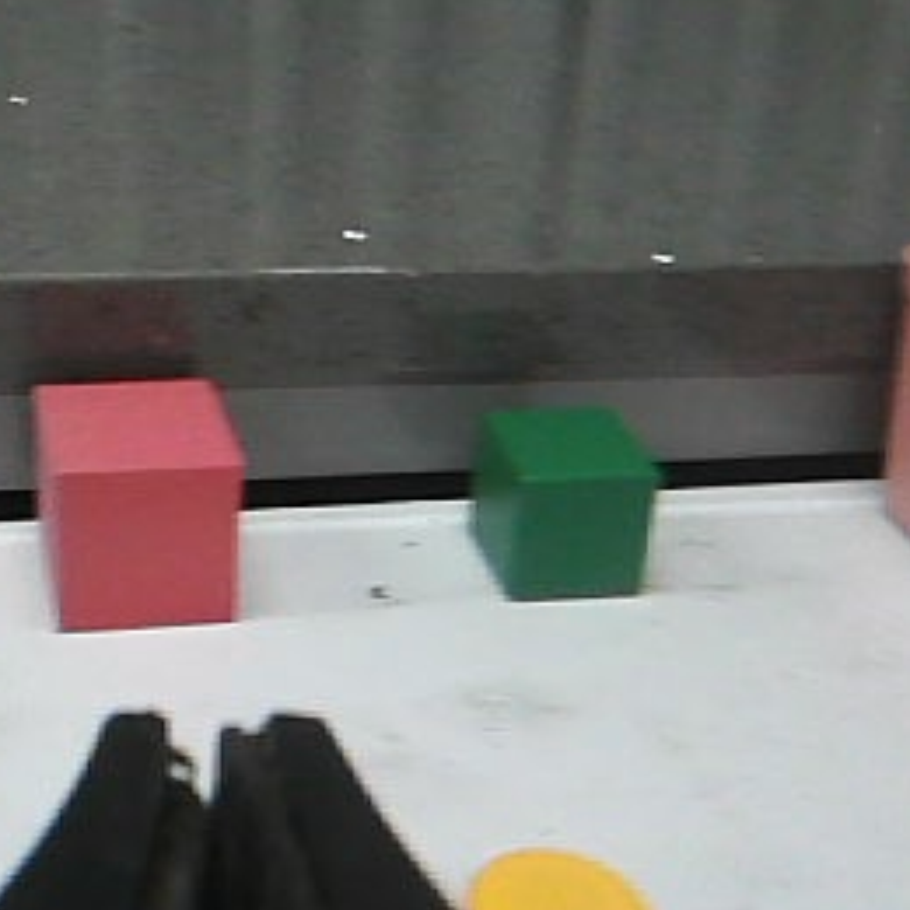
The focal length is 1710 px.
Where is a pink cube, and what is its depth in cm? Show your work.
Position in the image: (141, 463)
Edge pixels: (136, 381), (149, 623)
Size in pixels = sqrt((149 - 136)^2 + (623 - 381)^2) = 242 px
Physical size: about 8.1 cm
Distance = focal length * physical size / size in pixels = 1710 * 8.1 / 242 = 57.2 cm
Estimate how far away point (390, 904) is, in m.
0.09
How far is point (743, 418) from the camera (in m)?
0.65
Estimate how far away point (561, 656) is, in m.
0.56
